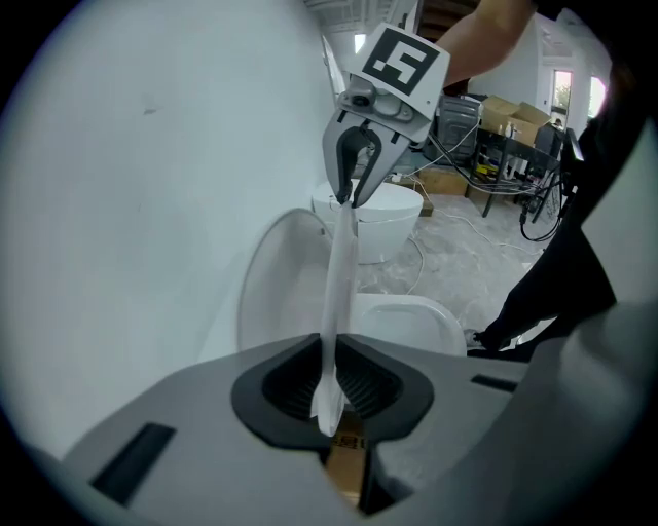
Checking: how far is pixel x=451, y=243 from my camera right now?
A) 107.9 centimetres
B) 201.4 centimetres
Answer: A
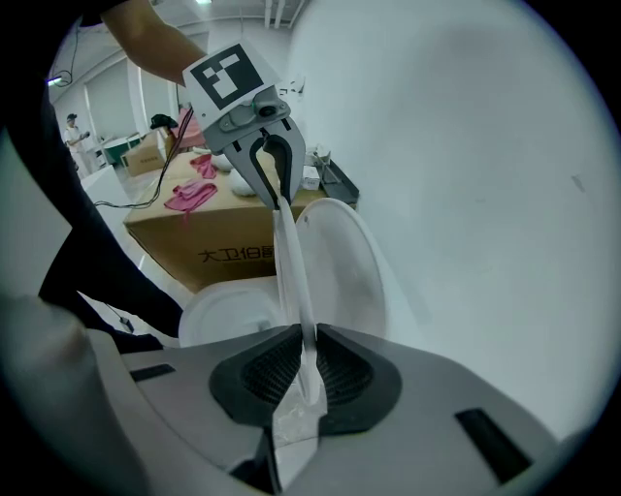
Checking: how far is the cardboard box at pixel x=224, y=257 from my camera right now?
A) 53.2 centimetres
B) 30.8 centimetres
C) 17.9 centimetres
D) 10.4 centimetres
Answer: A
